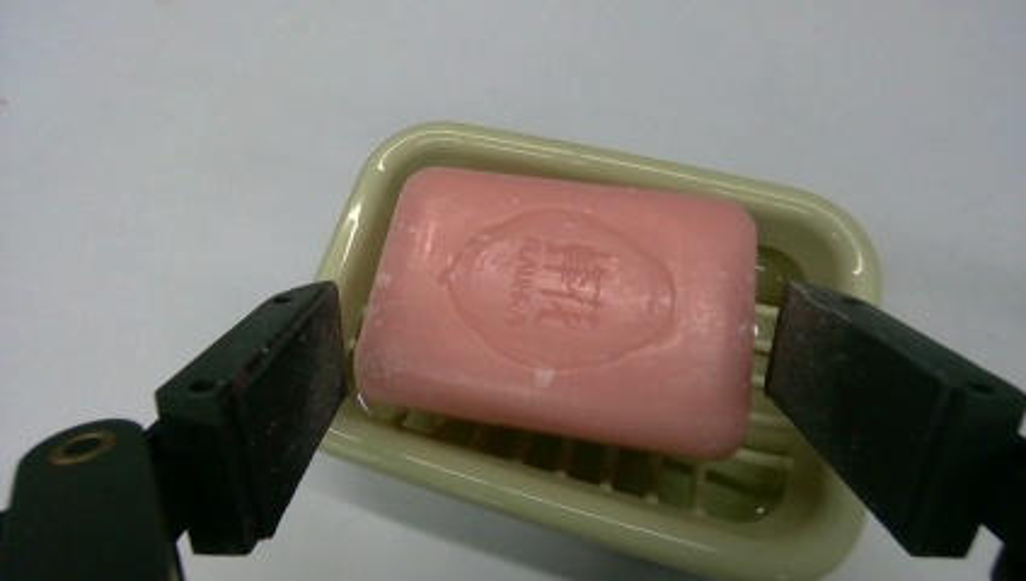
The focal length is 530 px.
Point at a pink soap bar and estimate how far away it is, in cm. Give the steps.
Location: (560, 306)
Edge pixels: (372, 283), (751, 334)
Size in pixels = sqrt((751 - 372)^2 + (334 - 283)^2) = 382 px
True size: about 7.5 cm
Depth = focal length * true size / size in pixels = 530 * 7.5 / 382 = 10.4 cm
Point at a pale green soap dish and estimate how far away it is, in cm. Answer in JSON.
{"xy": [753, 514], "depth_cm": 10.8}
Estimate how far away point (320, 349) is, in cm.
8.7
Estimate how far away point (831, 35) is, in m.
0.174
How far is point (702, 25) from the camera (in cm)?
18.0
